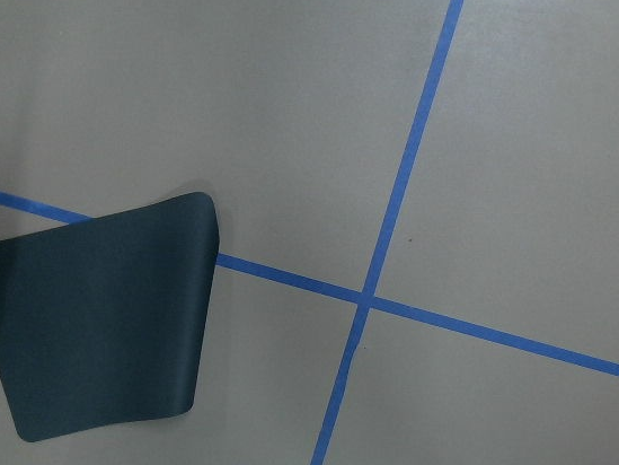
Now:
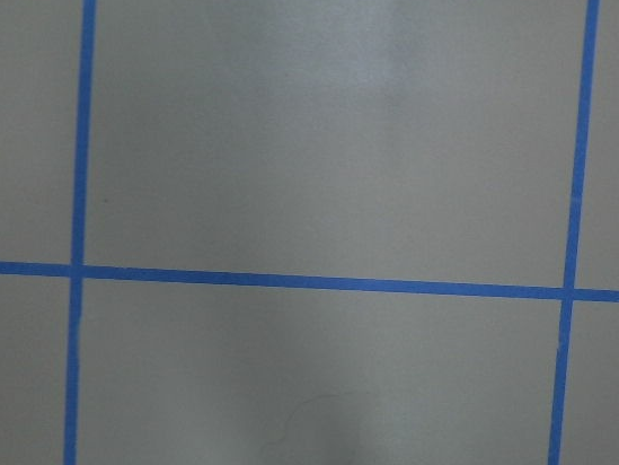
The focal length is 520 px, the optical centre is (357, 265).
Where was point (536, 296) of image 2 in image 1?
out of view
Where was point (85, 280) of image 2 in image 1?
[370, 310]
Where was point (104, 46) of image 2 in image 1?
[447, 93]
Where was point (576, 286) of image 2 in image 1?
out of view
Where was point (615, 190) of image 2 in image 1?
out of view
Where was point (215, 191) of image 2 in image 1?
[514, 254]
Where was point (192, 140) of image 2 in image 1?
[505, 201]
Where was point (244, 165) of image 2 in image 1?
[547, 235]
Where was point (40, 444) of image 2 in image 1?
[288, 452]
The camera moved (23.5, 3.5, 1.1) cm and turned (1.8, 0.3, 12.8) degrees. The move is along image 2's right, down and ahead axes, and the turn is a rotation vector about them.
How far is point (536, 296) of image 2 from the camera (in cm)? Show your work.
In image 1: out of view, so can't triangulate
Estimated depth ≈ 43.2 cm
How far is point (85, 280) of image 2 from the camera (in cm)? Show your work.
In image 1: (370, 310)
Lens distortion: small
Corrected for the turn = (370, 310) rotated by (-1.8, -0.3, -12.8) degrees = (379, 323)
Shift in x = 379 - 85 = 294 px
Pixels from centre = 379 - 357 = 22 px
Depth = (focal length · move right - pixels from centre · move ahead) / shift = (520 · 23.5 - 22 · 1.1) / 294 = (12220 - 24.2) / 294 = 12195.8 / 294 = 41.5 cm
